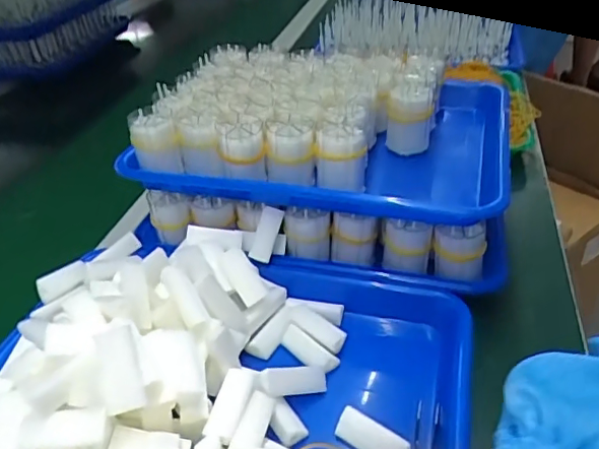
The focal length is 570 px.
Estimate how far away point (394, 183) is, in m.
0.51
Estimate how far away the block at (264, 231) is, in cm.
48.8
